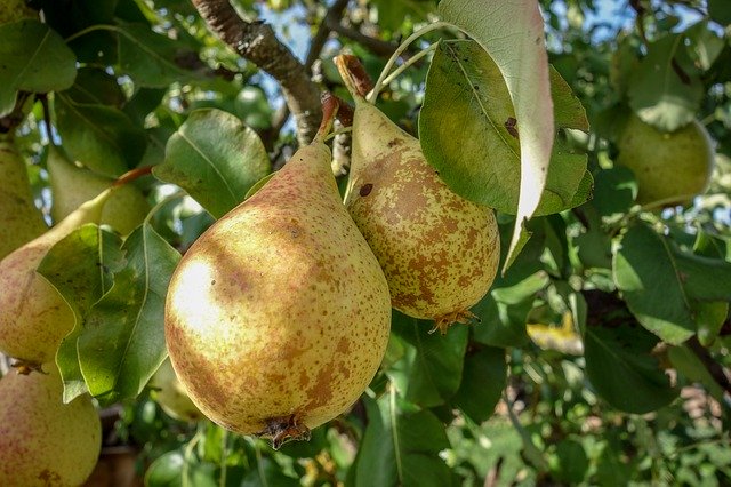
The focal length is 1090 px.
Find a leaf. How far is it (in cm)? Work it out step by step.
Pixel: (128, 321)
Edges: (105, 401), (153, 230)
Span in the image = √((153 - 105)² + (401 - 230)²) = 178 px
Actual span ≈ 6.2 cm
Depth = focal length · actual span / span in the image = 1090 · 6.2 / 178 = 38.0 cm
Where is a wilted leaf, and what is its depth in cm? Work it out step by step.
Pixel: (81, 288)
Edges: (65, 400), (88, 224)
Span in the image = √((88 - 65)² + (400 - 224)²) = 177 px
Actual span ≈ 6.5 cm
Depth = focal length · actual span / span in the image = 1090 · 6.5 / 177 = 40.0 cm
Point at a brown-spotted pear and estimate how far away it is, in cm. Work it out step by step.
Pixel: (279, 306)
Edges: (251, 433), (327, 104)
Span in the image = √((327 - 251)² + (433 - 104)²) = 338 px
Actual span ≈ 9.6 cm
Depth = focal length · actual span / span in the image = 1090 · 9.6 / 338 = 31.0 cm
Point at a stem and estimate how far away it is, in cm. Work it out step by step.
Pixel: (398, 55)
Edges: (366, 98), (440, 21)
Span in the image = √((440 - 366)² + (98 - 21)²) = 107 px
Actual span ≈ 3.7 cm
Depth = focal length · actual span / span in the image = 1090 · 3.7 / 107 = 37.7 cm
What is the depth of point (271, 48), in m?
0.413
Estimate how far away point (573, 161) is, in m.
0.341
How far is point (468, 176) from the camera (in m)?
0.337
